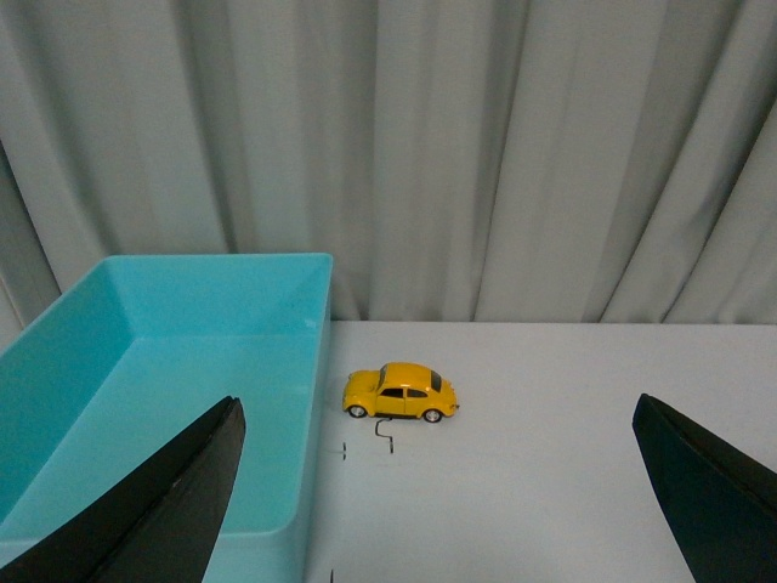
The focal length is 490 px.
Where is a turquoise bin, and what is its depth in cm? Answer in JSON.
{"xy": [158, 337], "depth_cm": 54.7}
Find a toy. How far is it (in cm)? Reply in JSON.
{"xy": [406, 389], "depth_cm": 43.6}
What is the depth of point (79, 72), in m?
0.440
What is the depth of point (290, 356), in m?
0.520
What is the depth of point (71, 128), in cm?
46.7
